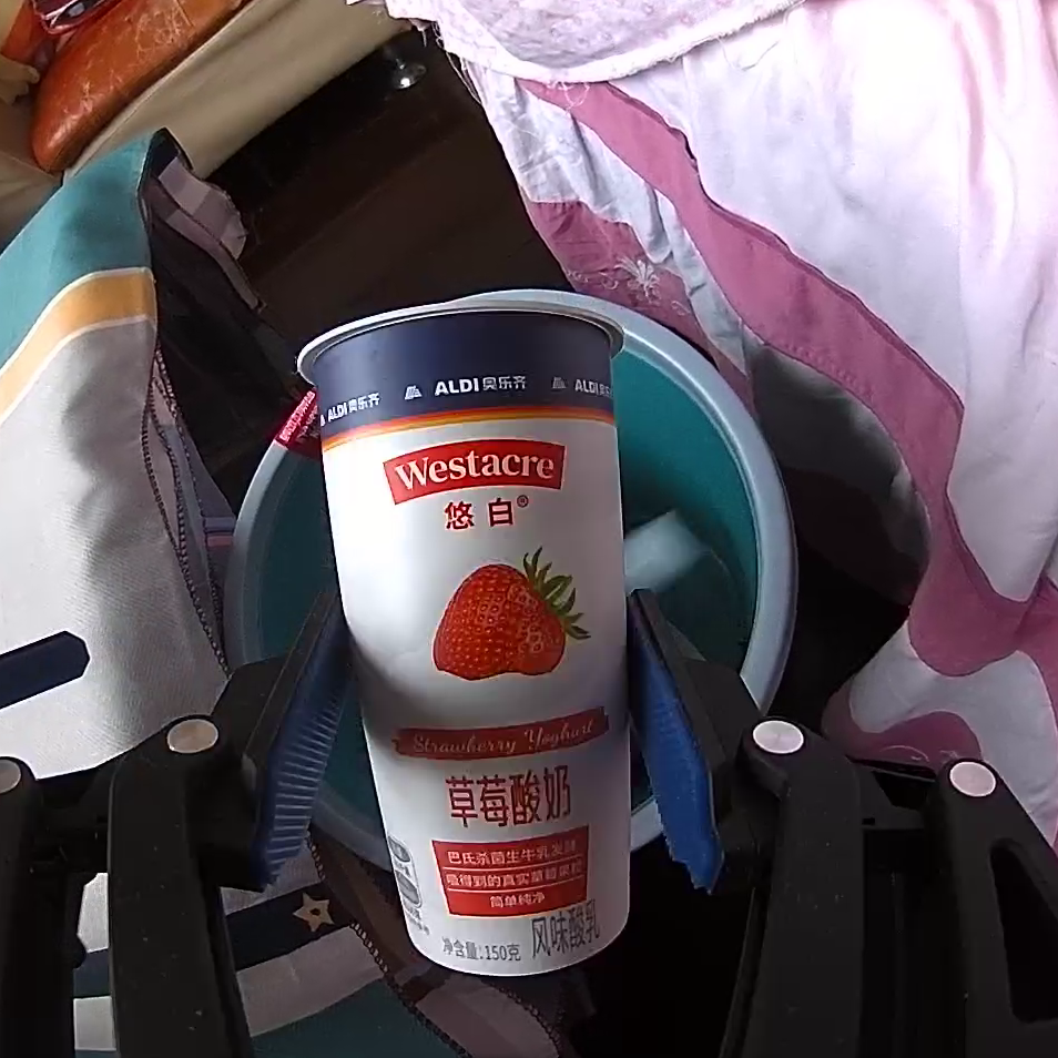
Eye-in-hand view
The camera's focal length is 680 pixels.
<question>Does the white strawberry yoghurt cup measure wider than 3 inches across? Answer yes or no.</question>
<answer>No.</answer>
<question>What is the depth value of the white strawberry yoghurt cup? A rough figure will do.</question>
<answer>The depth is 4 inches.</answer>
